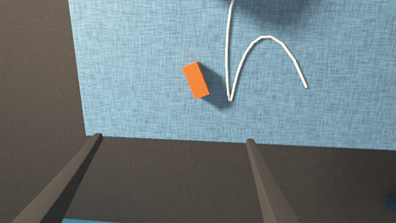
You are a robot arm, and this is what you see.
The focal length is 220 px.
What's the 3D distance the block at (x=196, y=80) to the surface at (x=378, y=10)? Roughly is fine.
252mm

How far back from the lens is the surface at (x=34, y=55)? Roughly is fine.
1177mm

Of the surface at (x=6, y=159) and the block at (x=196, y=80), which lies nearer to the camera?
the block at (x=196, y=80)

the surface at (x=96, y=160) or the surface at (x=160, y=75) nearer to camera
the surface at (x=160, y=75)

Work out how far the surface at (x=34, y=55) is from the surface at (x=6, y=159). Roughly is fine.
709mm

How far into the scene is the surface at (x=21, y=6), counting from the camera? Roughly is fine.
1112mm

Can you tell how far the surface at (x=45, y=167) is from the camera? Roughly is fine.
1369mm

